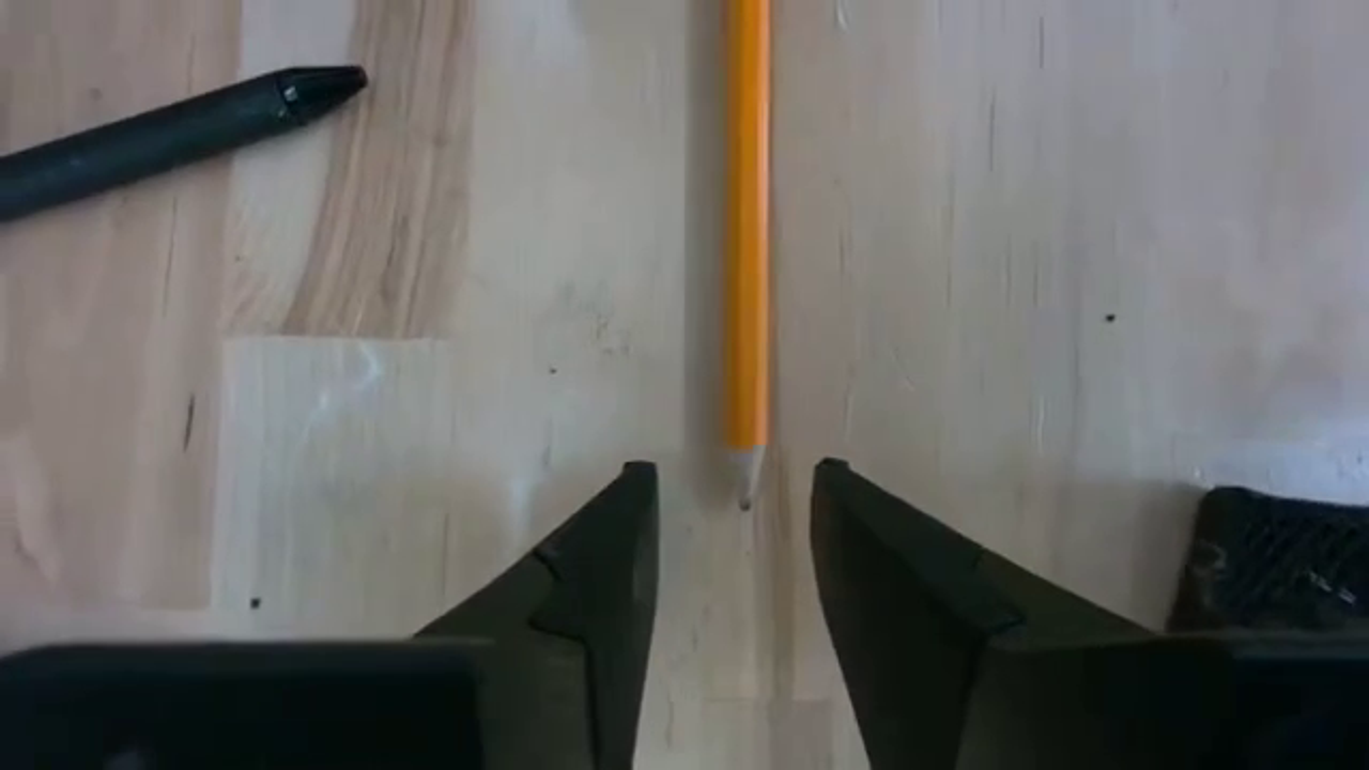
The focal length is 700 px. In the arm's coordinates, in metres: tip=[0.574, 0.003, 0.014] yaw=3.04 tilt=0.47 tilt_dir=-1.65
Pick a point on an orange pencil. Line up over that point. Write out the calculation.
Orange pencil: pixel (745, 214)
Spot straight below the gripper: (738, 496)
Gap right in the picture ~ 0.002 m
Gap up in the picture ~ 0.052 m
Picture right, in the arm's axes = (cos(yaw), sin(yaw)) = (cos(3.04), sin(3.04)) = (-0.995, 0.101)
Picture up, in the arm's axes = (-sin(yaw), cos(yaw)) = (-0.101, -0.995)
Move = gap right * picture right + gap up * picture up = 0.002 * (-0.995, 0.101) + 0.052 * (-0.101, -0.995) = (-0.007, -0.052) m
Goal = tip + move = (0.574, 0.003) + (-0.007, -0.052) = (0.567, -0.049) m
Length of the move = sqrt((-0.007)**2 + (-0.052)**2) = 0.052 m
Already lined up (within 0.02 m)? 0.052 >= 0.02, so no
